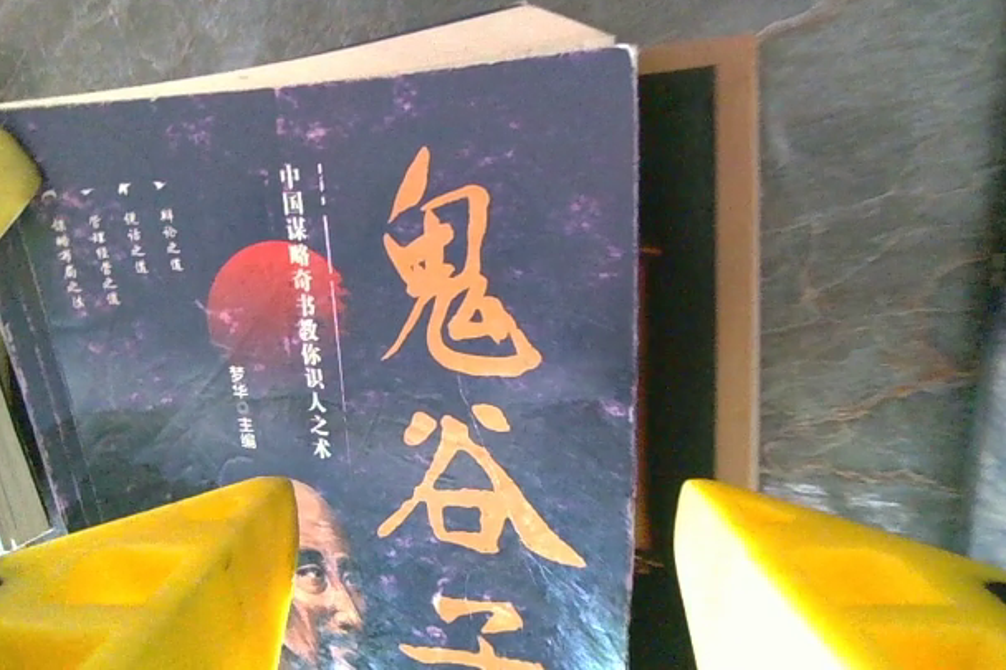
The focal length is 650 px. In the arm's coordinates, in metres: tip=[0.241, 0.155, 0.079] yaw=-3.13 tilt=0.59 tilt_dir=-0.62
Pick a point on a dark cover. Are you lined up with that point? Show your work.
Dark cover: pixel (447, 290)
Going straight down, the gripper lands at: (564, 442)
Offset right in the picture ≈ -0.022 m
Offset up in the picture ≈ 0.027 m
Picture right, in the arm's axes = (cos(yaw), sin(yaw)) = (cos(-3.13), sin(-3.13)) = (-1.000, -0.012)
Picture up, in the arm's axes = (-sin(yaw), cos(yaw)) = (0.012, -1.000)
Move = offset right · picture right + offset up · picture up = -0.022 · (-1.000, -0.012) + 0.027 · (0.012, -1.000) = (0.022, -0.027) m
Target = tip + move = (0.241, 0.155) + (0.022, -0.027) = (0.263, 0.128) m
Distance to move = √(0.022² + (-0.027)²) = 0.035 m
Lined up (within 0.02 m)? 0.035 ≥ 0.02, so no
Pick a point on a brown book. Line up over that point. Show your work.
Brown book: pixel (728, 257)
Going straight down, the gripper lands at: (564, 442)
Offset right in the picture ≈ 0.024 m
Offset up in the picture ≈ 0.034 m
Picture right, in the arm's axes = (cos(yaw), sin(yaw)) = (cos(-3.13), sin(-3.13)) = (-1.000, -0.012)
Picture up, in the arm's axes = (-sin(yaw), cos(yaw)) = (0.012, -1.000)
Move = offset right · picture right + offset up · picture up = 0.024 · (-1.000, -0.012) + 0.034 · (0.012, -1.000) = (-0.024, -0.034) m
Target = tip + move = (0.241, 0.155) + (-0.024, -0.034) = (0.217, 0.121) m
Distance to move = √((-0.024)² + (-0.034)²) = 0.042 m
Already lined up (within 0.02 m)? 0.042 ≥ 0.02, so no
